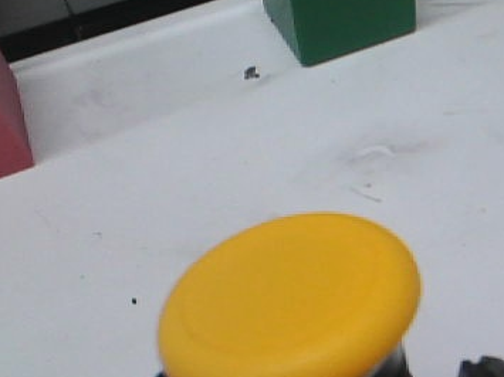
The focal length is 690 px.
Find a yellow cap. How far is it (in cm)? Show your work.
Pixel: (284, 316)
Endpoints: (163, 311), (415, 311)
Size in the image = 415 - 163 = 252 px
Physical size ≈ 3.6 cm
Distance from the camera = focal length * physical size / size in the image = 690 * 3.6 / 252 = 9.9 cm
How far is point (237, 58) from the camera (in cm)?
27.7
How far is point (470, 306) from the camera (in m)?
0.19
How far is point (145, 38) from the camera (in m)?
0.29
